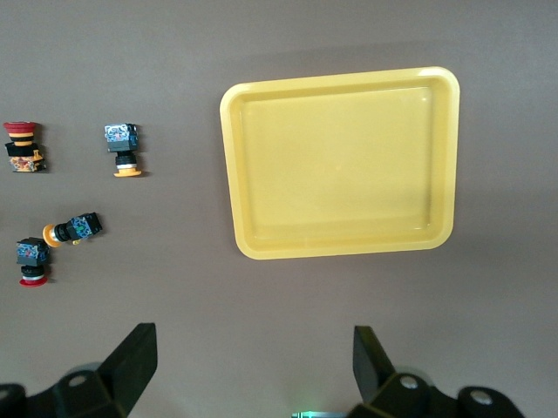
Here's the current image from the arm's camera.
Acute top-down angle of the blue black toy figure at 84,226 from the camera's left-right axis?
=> approximately 18°
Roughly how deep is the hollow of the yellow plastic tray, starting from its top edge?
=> approximately 2.9 centimeters
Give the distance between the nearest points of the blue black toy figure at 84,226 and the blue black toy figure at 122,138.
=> approximately 8.0 centimeters
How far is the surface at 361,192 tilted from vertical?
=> approximately 90°
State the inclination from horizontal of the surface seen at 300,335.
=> approximately 0°
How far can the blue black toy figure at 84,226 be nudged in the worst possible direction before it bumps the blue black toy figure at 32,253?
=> approximately 1.1 centimeters
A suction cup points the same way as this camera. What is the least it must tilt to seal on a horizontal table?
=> approximately 15°
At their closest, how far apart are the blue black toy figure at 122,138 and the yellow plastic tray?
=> approximately 13.4 centimeters
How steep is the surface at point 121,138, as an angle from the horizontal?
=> approximately 7°
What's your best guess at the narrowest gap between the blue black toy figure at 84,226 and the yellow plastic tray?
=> approximately 21.9 centimeters
